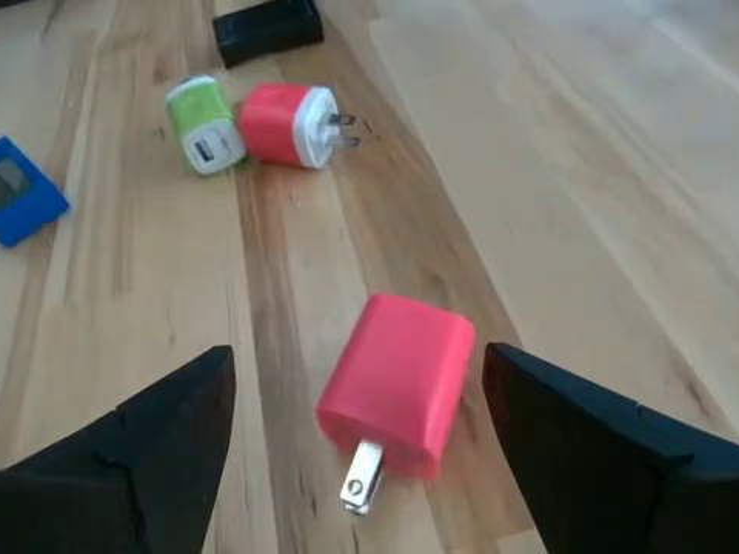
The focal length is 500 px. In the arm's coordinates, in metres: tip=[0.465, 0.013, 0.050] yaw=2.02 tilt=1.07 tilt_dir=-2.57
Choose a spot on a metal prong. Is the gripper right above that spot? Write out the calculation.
Metal prong: pixel (362, 482)
Where the gripper would land: (380, 398)
Error right in the picture ≈ -0.008 m
Error up in the picture ≈ -0.016 m
Picture right, in the arm's axes = (cos(yaw), sin(yaw)) = (cos(2.02), sin(2.02)) = (-0.434, 0.901)
Picture up, in the arm's axes = (-sin(yaw), cos(yaw)) = (-0.901, -0.434)
Move = error right × picture right + error up × picture up = -0.008 × (-0.434, 0.901) + (-0.016) × (-0.901, -0.434) = (0.018, 0.000) m
New position = tip + move = (0.465, 0.013) + (0.018, 0.000) = (0.483, 0.013) m
Length of the move = √(0.018² + 0.000²) = 0.018 m
Lined up (within 0.02 m)? 0.018 < 0.02, so yes
